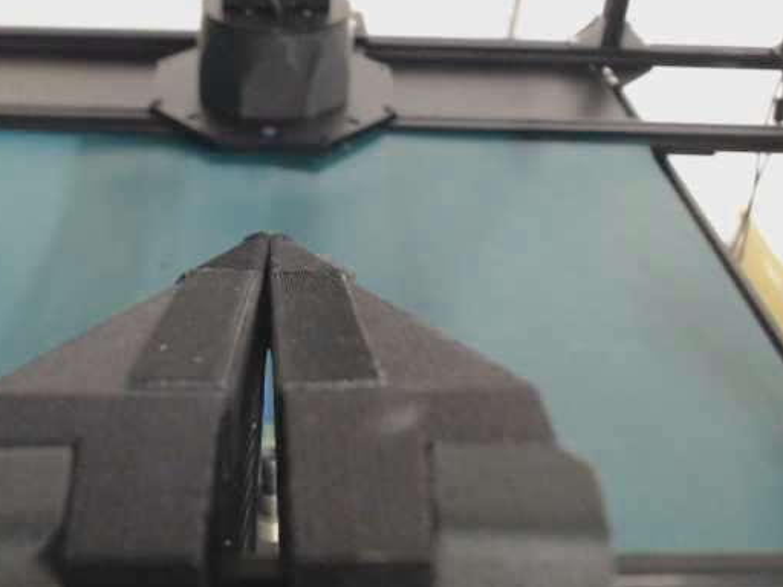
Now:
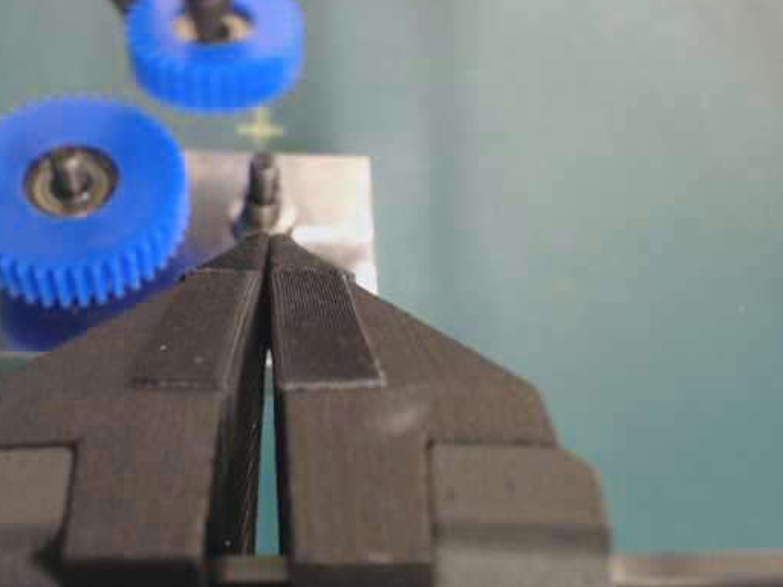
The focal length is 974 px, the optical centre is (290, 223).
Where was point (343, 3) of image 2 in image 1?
hidden
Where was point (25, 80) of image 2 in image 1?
hidden
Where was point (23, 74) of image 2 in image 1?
hidden
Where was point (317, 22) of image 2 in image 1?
hidden
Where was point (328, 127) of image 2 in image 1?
hidden
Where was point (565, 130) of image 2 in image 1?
hidden
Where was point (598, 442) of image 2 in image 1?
out of view
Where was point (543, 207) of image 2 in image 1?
hidden
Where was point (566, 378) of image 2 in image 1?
out of view
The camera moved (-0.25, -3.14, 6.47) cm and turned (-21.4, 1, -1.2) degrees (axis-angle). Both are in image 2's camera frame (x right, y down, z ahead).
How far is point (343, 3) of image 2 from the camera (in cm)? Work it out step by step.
Same point in image 1: hidden, so can't triangulate
Depth ≈ 38.7 cm
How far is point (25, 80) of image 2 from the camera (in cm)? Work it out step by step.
Same point in image 1: hidden, so can't triangulate
Depth ≈ 35.4 cm
